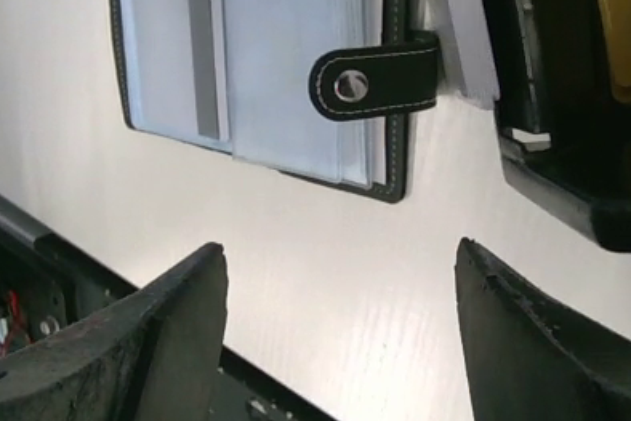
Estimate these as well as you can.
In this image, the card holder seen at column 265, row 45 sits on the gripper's left.
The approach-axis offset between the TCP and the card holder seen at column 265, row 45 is 111 mm.
